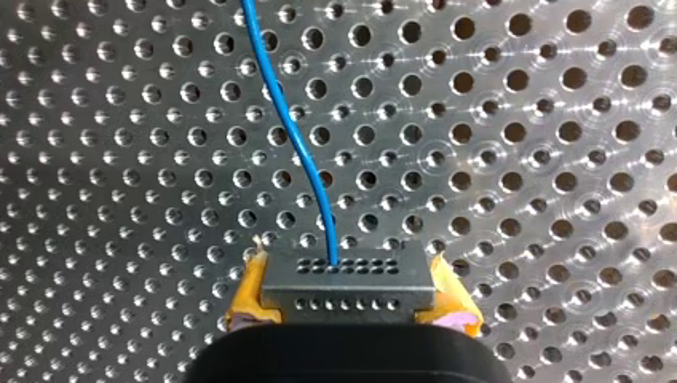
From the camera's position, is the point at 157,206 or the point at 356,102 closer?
the point at 356,102

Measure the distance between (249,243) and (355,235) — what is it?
0.177ft

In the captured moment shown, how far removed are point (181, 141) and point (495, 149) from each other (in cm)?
14.3

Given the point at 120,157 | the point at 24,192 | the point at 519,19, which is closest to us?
the point at 519,19

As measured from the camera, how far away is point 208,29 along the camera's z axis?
0.21 metres

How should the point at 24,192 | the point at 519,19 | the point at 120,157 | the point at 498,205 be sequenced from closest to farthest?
the point at 519,19
the point at 498,205
the point at 120,157
the point at 24,192

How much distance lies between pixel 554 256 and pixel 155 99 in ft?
0.63

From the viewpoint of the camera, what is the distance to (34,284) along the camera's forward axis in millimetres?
281

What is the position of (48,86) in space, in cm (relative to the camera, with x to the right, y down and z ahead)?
(-14.3, -5.8, 23.7)

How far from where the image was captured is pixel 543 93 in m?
0.18

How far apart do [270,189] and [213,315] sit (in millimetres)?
81

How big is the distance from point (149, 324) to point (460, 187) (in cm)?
18.6

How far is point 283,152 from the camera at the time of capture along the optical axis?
0.22m

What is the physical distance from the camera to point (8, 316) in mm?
300

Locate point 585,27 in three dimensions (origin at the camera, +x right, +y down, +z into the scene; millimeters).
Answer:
(89, -64, 175)

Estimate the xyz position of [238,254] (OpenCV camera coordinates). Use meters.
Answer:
(-0.051, 0.025, 0.241)

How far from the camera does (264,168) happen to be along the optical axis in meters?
0.22

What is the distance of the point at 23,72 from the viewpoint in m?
0.24

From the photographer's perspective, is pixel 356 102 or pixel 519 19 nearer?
pixel 519 19

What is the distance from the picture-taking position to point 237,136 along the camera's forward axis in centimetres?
22.5

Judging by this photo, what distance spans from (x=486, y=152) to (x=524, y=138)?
0.051 ft

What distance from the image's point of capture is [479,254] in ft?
0.69

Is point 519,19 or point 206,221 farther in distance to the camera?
point 206,221
